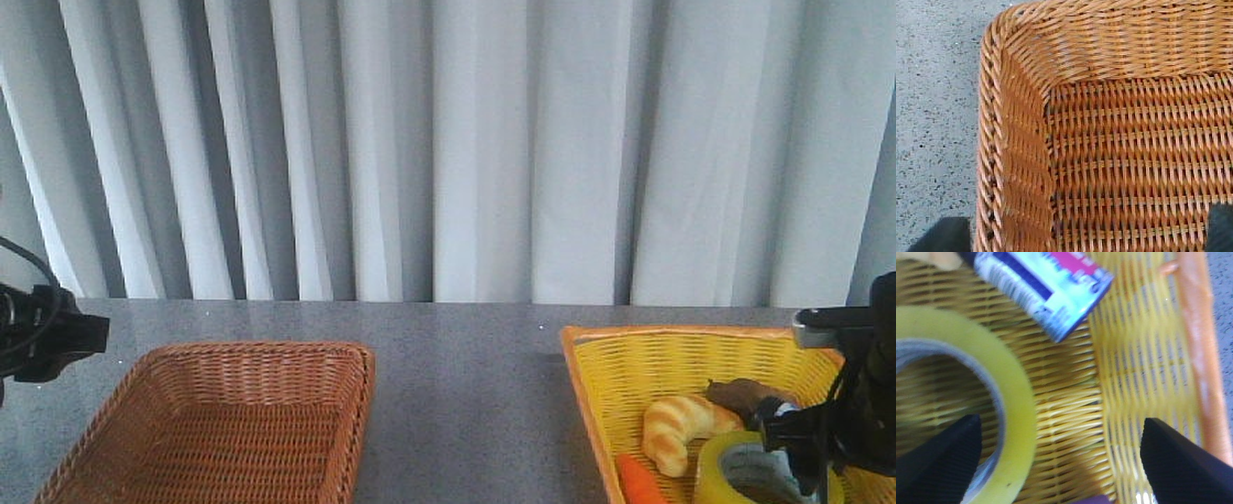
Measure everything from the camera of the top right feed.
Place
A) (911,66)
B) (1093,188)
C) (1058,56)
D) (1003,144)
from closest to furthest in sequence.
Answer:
(1003,144) → (1093,188) → (1058,56) → (911,66)

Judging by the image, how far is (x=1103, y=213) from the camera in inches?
13.79

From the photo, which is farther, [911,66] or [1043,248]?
[911,66]

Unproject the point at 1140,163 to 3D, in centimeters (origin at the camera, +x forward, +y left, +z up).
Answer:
(36.6, -5.2, -2.6)

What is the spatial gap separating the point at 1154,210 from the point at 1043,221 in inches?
2.81

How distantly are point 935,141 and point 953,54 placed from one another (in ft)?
0.26

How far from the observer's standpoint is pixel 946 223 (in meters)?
0.11

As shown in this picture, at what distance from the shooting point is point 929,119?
40.8 centimetres

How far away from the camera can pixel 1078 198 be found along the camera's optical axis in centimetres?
35.8

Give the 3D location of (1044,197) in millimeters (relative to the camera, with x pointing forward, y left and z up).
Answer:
(353, 12, -46)

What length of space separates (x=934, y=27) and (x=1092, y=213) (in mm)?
215

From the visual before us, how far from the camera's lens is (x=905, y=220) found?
369mm

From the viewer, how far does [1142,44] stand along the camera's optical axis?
0.39 m

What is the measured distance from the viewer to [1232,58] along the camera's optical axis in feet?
1.30

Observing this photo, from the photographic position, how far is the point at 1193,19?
1.244 ft

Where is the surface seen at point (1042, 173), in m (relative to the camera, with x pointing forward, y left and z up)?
(0.360, 0.014, -0.031)

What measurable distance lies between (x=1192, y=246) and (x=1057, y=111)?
13.4 centimetres

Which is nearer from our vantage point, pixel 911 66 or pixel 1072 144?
pixel 1072 144

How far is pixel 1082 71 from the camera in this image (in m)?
0.40

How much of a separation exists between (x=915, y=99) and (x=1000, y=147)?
0.13 m

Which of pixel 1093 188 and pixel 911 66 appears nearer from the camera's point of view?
pixel 1093 188

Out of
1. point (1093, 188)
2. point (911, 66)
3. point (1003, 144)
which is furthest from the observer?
point (911, 66)

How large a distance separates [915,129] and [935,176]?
4.3 cm
